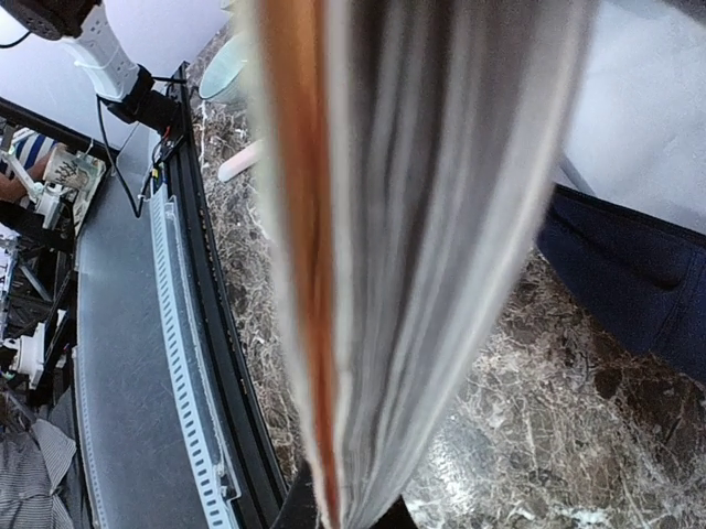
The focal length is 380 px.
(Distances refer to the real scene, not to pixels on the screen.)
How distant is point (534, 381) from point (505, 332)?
3.5cm

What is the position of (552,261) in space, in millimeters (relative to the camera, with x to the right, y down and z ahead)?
(122, -2, 198)

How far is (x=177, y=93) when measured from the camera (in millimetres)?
631

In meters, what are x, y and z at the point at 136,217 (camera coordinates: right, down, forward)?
(-0.349, -0.080, 0.570)

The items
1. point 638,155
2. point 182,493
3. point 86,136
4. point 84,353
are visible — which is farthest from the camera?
point 86,136

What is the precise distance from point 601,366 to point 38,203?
1609 mm

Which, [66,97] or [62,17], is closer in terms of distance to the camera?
[62,17]

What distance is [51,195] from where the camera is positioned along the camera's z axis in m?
1.081

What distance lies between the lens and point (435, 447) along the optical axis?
212mm

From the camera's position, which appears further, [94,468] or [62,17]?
[94,468]

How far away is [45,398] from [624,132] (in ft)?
4.167

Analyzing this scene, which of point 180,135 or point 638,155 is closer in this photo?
point 638,155

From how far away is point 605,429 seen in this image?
157 millimetres

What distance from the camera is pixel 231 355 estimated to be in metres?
0.344

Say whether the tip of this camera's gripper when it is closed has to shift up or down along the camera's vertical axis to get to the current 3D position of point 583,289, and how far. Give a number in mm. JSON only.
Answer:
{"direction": "up", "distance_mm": 39}

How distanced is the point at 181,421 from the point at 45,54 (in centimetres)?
77.0

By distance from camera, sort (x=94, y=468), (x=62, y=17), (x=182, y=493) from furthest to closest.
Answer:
(x=94, y=468) → (x=182, y=493) → (x=62, y=17)

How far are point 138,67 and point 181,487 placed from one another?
22.10 inches

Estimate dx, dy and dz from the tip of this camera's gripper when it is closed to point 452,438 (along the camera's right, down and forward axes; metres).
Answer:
(0.067, 0.054, 0.114)

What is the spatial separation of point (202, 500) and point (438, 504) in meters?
0.356

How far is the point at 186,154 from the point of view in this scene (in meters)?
0.524

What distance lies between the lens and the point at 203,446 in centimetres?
33.2

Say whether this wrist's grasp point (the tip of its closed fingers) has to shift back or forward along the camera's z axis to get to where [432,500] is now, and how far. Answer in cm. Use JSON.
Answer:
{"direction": "back", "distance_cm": 3.1}

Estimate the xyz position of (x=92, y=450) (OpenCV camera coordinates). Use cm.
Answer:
(-44.1, 32.6, 50.8)

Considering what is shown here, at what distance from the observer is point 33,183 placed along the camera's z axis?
3.384 feet

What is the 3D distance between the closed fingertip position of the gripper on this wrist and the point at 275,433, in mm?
219

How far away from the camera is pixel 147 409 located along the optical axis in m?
0.412
